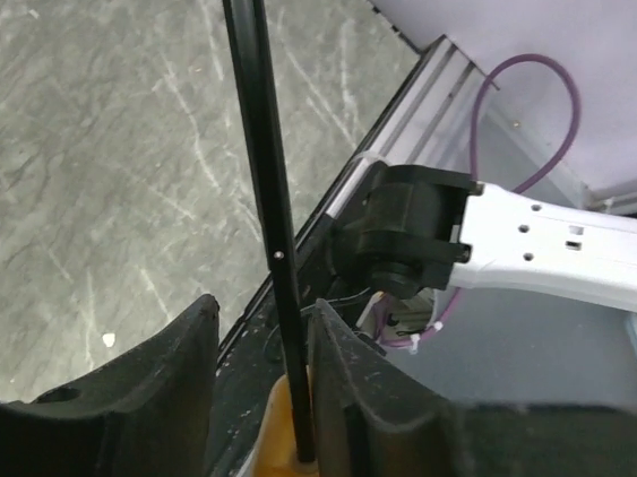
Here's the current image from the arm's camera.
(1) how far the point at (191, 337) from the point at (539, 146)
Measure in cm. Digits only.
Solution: 59.2
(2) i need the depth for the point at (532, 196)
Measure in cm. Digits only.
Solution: 58.6
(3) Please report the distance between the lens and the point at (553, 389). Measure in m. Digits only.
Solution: 0.547
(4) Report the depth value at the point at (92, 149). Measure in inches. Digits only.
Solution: 14.8
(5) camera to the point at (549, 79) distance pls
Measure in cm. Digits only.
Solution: 55.0
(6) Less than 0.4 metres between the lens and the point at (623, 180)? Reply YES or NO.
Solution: NO
